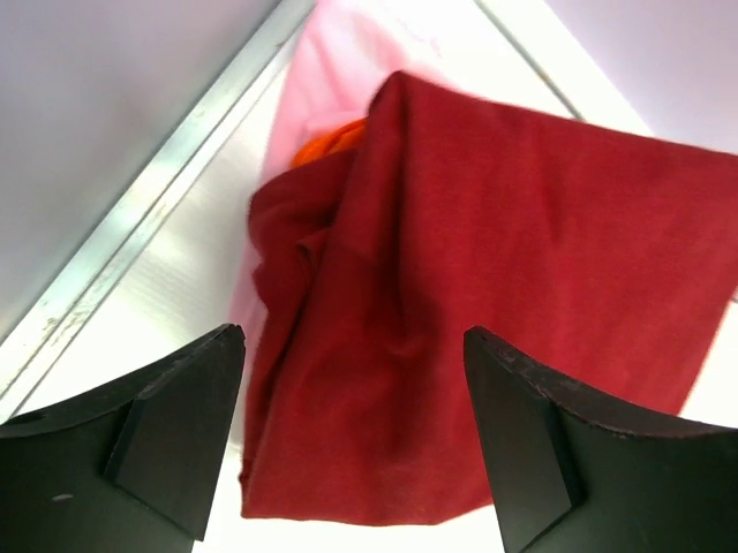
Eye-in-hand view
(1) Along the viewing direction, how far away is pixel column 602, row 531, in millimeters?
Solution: Pixel column 602, row 531 sits about 66 mm away.
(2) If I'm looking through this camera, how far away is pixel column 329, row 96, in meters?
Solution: I'd say 0.223 m.
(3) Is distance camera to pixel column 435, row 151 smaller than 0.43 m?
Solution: yes
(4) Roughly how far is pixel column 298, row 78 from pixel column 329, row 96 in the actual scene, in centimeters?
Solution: Just about 1.7 cm.
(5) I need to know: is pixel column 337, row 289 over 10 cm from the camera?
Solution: yes
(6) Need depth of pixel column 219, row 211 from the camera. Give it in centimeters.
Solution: The depth is 23.9 cm.
